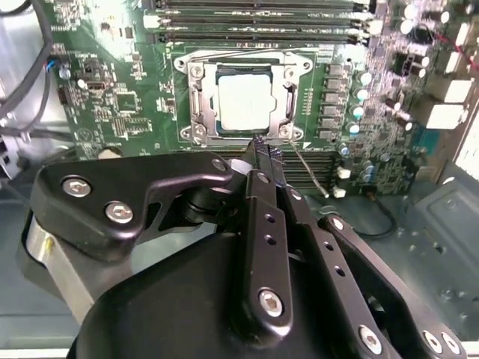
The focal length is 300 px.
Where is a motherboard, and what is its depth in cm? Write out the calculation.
Position in the image: (345, 84)
Opposite edges: (60, 98), (465, 98)
Apparent span = 465 - 60 = 405 px
Real span ≈ 29.8 cm
Depth = focal length × real span / apparent span = 300 × 29.8 / 405 = 22.1 cm
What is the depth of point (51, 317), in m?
0.175
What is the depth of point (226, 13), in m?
0.200
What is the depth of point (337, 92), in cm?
23.0
